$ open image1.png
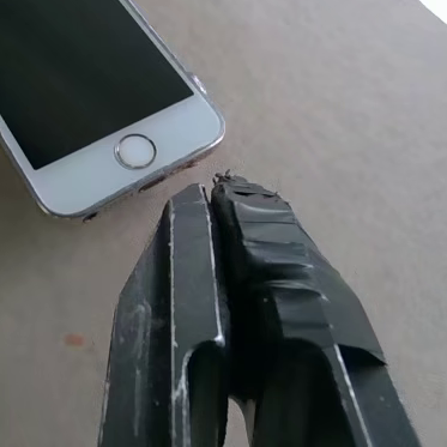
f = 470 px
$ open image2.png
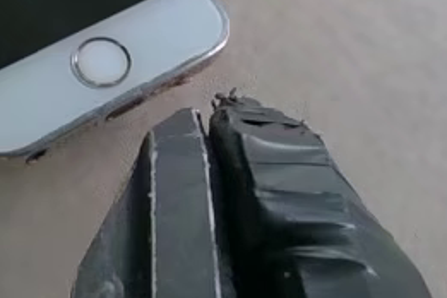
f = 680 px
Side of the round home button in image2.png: left.
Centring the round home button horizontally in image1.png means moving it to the right.
